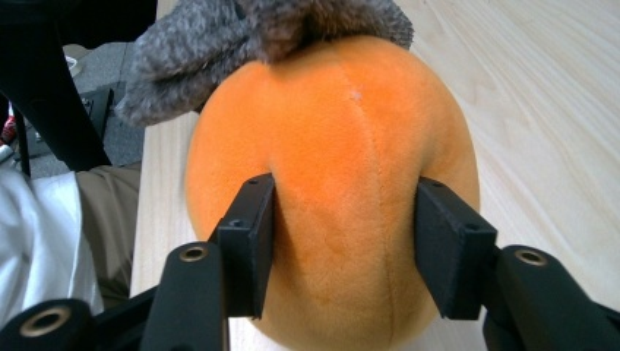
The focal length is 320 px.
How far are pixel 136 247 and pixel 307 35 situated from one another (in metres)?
0.148

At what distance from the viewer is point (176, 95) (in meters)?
0.146

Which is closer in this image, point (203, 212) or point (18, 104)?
point (203, 212)

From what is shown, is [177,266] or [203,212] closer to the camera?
[177,266]

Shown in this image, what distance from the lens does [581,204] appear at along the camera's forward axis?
0.176 m

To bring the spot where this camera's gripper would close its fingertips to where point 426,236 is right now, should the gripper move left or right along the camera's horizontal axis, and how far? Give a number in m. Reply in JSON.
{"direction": "right", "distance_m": 0.021}

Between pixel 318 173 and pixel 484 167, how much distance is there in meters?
0.153

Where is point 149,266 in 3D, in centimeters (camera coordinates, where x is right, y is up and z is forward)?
(-8.7, -5.0, 17.2)

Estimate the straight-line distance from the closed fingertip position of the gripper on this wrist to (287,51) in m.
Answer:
0.055

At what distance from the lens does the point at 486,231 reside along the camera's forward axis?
0.218 ft

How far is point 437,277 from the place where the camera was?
0.249 feet

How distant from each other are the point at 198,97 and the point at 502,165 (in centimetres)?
17.9

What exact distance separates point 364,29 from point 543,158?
5.73 inches

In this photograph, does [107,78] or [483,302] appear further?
[107,78]

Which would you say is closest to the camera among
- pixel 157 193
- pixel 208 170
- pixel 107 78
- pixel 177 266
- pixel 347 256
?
pixel 177 266

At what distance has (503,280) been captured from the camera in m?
0.062

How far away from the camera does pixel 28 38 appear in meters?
0.310

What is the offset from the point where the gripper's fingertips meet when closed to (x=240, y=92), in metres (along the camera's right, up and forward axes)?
(-0.035, 0.038, 0.009)

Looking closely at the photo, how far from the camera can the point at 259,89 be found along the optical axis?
0.383 feet

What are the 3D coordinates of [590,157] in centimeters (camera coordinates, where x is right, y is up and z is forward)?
(17.1, 1.1, 19.2)

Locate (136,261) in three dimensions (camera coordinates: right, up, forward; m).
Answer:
(-0.096, -0.047, 0.175)

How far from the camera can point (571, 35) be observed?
0.260 meters

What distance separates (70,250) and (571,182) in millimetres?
357

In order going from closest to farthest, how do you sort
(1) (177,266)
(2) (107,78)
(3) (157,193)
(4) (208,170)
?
(1) (177,266) < (4) (208,170) < (3) (157,193) < (2) (107,78)

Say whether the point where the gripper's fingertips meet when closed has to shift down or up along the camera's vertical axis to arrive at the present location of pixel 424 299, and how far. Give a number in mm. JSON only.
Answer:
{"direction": "down", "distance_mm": 28}

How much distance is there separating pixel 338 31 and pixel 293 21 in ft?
0.067

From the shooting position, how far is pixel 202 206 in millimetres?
103
